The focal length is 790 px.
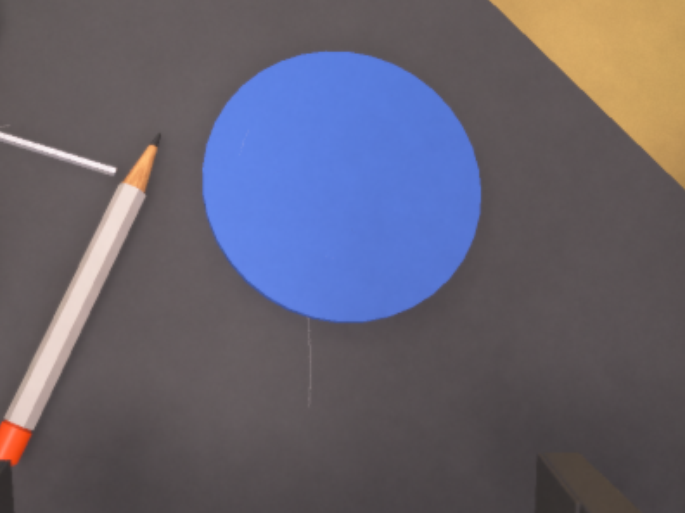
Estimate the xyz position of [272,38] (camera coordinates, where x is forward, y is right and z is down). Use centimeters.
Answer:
(27.3, -2.4, -7.6)

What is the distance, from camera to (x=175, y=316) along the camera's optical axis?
0.246m

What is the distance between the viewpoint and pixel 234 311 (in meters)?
0.250

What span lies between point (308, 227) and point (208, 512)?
93mm

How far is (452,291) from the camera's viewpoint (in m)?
0.267

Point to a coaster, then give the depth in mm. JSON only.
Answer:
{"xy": [341, 187], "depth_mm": 262}

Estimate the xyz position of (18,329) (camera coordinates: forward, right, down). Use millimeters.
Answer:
(235, -99, 22)

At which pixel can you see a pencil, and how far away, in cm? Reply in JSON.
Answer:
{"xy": [73, 313], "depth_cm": 23.1}

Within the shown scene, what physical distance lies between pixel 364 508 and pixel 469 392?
50 mm

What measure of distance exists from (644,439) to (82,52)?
0.735ft

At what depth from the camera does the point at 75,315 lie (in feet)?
0.757

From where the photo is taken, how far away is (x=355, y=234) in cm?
26.0

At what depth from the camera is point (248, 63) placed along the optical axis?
0.269 m

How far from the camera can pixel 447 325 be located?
0.866 ft

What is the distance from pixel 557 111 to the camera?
0.290m
